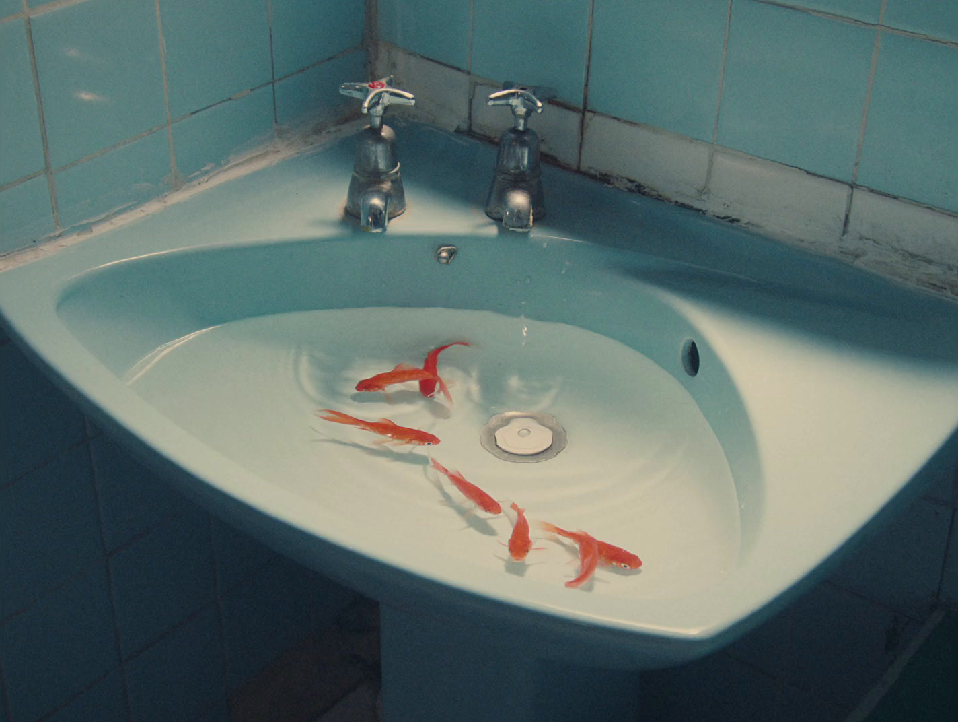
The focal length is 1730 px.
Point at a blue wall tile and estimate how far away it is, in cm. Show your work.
Position in the image: (161, 580)
Opposite edges: (122, 653), (203, 513)
Size in the image = sqrt((203 - 122)^2 + (653 - 513)^2) = 162 px
Physical size: about 14.2 cm
Depth = focal length * physical size / size in the image = 1730 * 14.2 / 162 = 151.6 cm
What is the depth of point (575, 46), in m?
1.39
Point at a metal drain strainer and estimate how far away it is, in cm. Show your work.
Position in the image: (523, 436)
Opposite edges: (479, 434), (565, 437)
Size in the image = sqrt((565 - 479)^2 + (437 - 434)^2) = 86 px
Physical size: about 6.4 cm
Depth = focal length * physical size / size in the image = 1730 * 6.4 / 86 = 128.7 cm
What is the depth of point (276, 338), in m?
1.34
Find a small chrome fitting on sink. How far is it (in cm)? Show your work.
Position in the image: (375, 156)
Opposite edges: (374, 231), (381, 78)
Size in the image = sqrt((381 - 374)^2 + (231 - 78)^2) = 153 px
Physical size: about 11.8 cm
Depth = focal length * physical size / size in the image = 1730 * 11.8 / 153 = 133.4 cm
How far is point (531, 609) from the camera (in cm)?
100.4
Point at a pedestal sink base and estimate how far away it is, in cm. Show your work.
Position in the image: (490, 678)
Opposite edges: (382, 659), (637, 703)
Size in the image = sqrt((637 - 382)^2 + (703 - 659)^2) = 259 px
Physical size: about 19.8 cm
Depth = focal length * physical size / size in the image = 1730 * 19.8 / 259 = 132.3 cm
